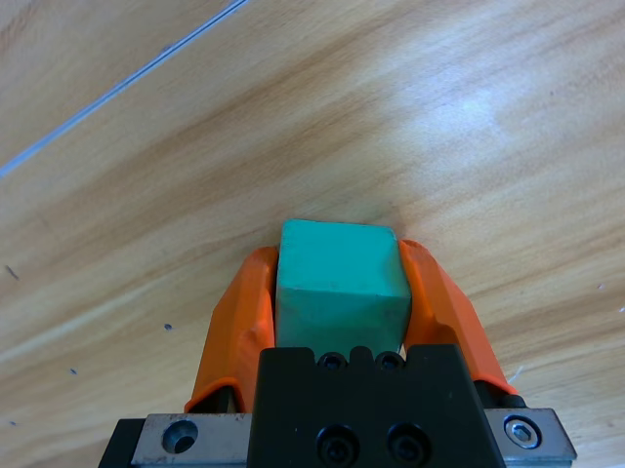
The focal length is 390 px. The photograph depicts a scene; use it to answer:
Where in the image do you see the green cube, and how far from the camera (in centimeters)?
(340, 288), 11.2 centimeters

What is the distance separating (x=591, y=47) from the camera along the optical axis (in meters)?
0.110

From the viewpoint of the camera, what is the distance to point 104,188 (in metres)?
0.142

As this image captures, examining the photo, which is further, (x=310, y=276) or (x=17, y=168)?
(x=17, y=168)

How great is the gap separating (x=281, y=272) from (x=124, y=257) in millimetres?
81

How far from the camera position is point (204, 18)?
11.2cm

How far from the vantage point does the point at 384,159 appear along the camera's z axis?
13.1cm

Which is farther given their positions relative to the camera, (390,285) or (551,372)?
(551,372)

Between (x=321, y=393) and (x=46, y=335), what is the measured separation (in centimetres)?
17.5

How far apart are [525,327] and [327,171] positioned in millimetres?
111

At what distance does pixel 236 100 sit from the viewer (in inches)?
4.86

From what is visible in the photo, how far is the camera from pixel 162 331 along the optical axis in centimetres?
17.8

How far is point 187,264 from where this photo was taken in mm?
158

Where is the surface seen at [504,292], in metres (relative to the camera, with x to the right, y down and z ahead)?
(0.079, 0.022, 0.156)

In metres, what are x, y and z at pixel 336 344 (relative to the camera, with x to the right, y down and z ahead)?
(0.008, 0.034, 0.120)

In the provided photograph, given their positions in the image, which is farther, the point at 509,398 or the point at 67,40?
the point at 67,40

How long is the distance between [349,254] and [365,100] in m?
0.049

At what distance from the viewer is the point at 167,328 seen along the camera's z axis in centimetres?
17.7
